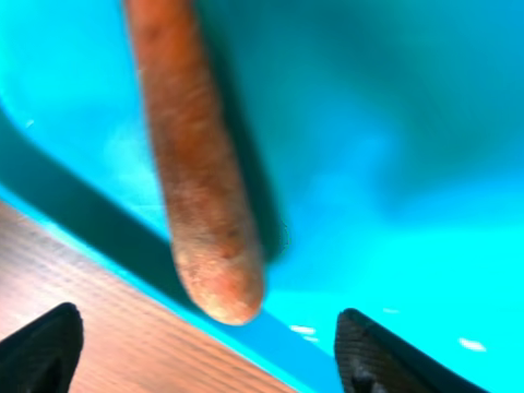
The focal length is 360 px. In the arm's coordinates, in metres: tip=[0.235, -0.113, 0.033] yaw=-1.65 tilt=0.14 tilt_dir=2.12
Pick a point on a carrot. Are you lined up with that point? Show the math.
Carrot: pixel (216, 247)
Spot straight below the gripper: (213, 272)
Offset right in the image ≈ 0.000 m
Offset up in the image ≈ 0.009 m
Image right, in the arm's axes = (cos(yaw), sin(yaw)) = (cos(-1.65), sin(-1.65)) = (-0.079, -0.997)
Image up, in the arm's axes = (-sin(yaw), cos(yaw)) = (0.997, -0.079)
Move = offset right × image right + offset up × image up = 0.000 × (-0.079, -0.997) + 0.009 × (0.997, -0.079) = (0.009, -0.001) m
Goal = tip + move = (0.235, -0.113) + (0.009, -0.001) = (0.244, -0.114) m
Distance to move = √(0.009² + (-0.001)²) = 0.009 m
Lined up (within 0.02 m)? 0.009 < 0.02, so yes
